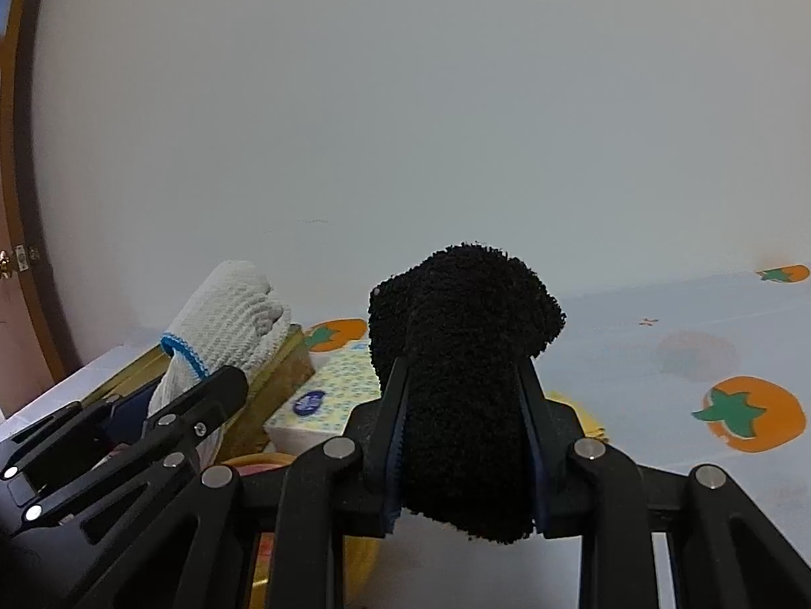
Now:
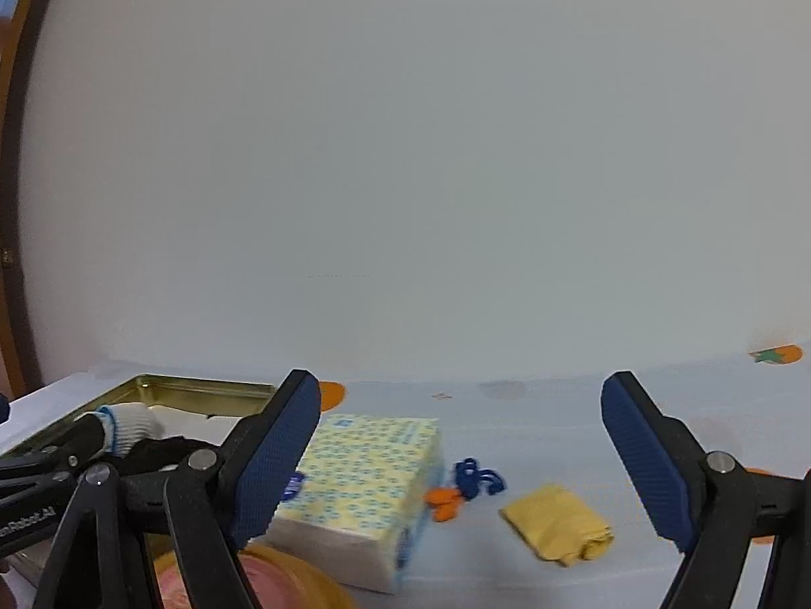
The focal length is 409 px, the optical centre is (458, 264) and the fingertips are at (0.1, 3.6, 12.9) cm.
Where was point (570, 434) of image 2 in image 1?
[568, 348]
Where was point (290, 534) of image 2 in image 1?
[304, 444]
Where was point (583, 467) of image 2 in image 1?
[581, 375]
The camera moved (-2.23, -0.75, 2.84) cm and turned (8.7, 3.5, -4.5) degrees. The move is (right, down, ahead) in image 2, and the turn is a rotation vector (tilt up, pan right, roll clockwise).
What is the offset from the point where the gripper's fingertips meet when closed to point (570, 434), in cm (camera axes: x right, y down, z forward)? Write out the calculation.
In image 1: (568, 348)
Lens distortion: too large to triangulate
Depth ≈ 32.8 cm
Right of the camera ≈ 9.8 cm
Down from the camera ≈ 15.0 cm
From the fingertips = (right, down, depth) − fingertips = (9.8, 15.0, 32.8) − (0.1, 3.6, 12.9) = (9.7, 11.4, 19.9) cm
Between the fingers? no
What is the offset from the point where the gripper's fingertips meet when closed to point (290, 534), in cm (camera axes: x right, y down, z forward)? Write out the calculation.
In image 1: (304, 444)
Lens distortion: too large to triangulate
Depth ≈ 15.8 cm
Right of the camera ≈ -8.4 cm
Down from the camera ≈ 13.4 cm
From the fingertips = (right, down, depth) − fingertips = (-8.4, 13.4, 15.8) − (0.1, 3.6, 12.9) = (-8.5, 9.8, 2.9) cm
Between the fingers? no
